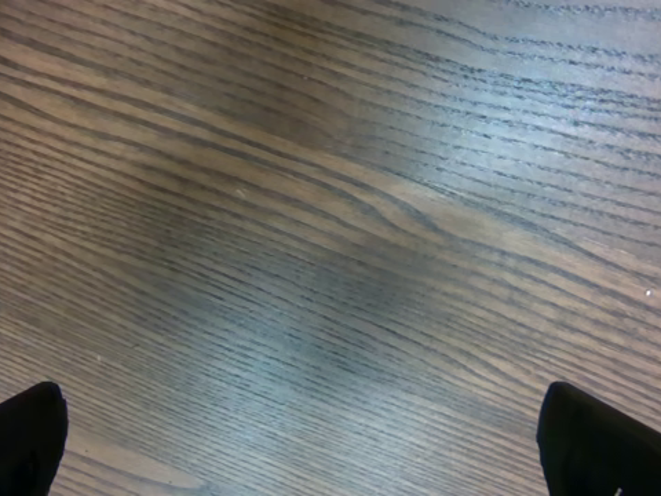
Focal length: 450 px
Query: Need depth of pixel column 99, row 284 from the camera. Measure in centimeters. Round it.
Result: Approximately 18 centimeters
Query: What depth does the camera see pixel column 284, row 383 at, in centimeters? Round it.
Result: Approximately 19 centimeters
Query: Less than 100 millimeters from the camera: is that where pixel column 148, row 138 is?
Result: No
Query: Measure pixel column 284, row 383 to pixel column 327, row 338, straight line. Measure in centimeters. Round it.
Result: Approximately 3 centimeters
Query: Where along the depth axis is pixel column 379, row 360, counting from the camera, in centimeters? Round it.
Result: Approximately 18 centimeters
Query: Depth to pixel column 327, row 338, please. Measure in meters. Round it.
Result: Approximately 0.18 meters
